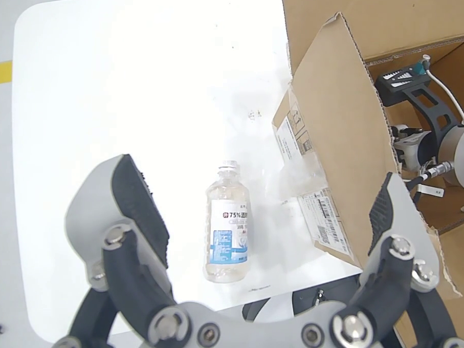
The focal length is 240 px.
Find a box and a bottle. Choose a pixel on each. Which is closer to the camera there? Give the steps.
Box: pixel (364, 13), depth: about 26.6 cm
Bottle: pixel (227, 197), depth: about 37.1 cm
Comparison: 26.6 < 37.1
Closer: box
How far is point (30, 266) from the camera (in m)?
0.36
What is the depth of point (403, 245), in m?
0.09
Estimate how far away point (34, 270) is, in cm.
35.8
